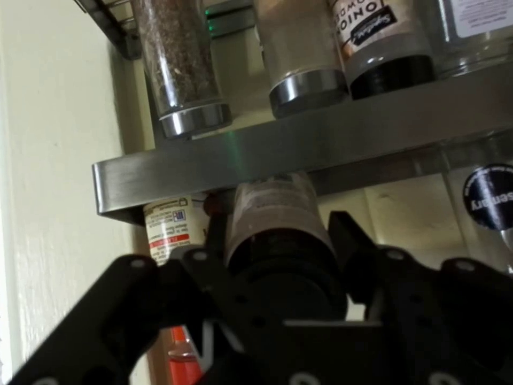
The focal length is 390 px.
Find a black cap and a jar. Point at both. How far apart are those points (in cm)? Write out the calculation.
Black cap: pixel (404, 72), depth ≈ 20.2 cm
Jar: pixel (193, 110), depth ≈ 22.5 cm
Difference in the image plane ≈ 11.0 cm
Depth difference = 22.5 − 20.2 = 2.3 cm
Total distance = √(difference in the image plane² + depth difference²) = √(11.0² + 2.3²) = 11.2 cm
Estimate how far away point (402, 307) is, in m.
0.093
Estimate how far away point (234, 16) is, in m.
0.272
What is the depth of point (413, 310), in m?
0.092
